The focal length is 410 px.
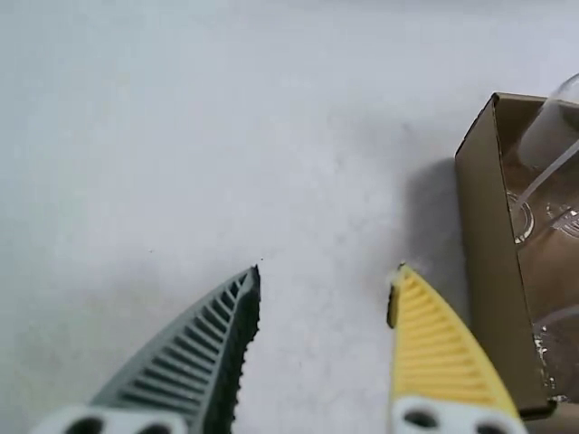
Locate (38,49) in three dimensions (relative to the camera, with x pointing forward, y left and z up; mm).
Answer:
(301, 186, 125)

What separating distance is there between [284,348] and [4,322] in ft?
0.442

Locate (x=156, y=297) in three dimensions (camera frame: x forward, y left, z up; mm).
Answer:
(209, 68, -40)

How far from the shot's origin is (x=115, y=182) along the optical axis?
0.244m

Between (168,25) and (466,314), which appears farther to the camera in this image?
(168,25)

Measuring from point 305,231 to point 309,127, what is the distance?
84 millimetres

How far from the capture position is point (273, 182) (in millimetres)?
253

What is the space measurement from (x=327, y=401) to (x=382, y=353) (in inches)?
1.42

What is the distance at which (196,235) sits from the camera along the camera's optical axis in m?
0.228

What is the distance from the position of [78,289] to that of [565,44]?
41.9 centimetres

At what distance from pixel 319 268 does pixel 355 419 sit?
7.5 cm

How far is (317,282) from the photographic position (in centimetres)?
21.9

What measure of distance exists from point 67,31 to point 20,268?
201mm

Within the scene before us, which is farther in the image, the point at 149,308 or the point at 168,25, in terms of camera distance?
the point at 168,25

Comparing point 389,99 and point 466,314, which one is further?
point 389,99

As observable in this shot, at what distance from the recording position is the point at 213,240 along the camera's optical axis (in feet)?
0.748

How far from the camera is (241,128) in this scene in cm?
27.5

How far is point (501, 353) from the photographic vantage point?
0.179 m

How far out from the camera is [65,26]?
0.317m

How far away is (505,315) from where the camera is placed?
0.179 metres

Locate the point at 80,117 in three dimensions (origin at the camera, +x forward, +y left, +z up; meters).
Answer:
(0.269, 0.137, 0.066)
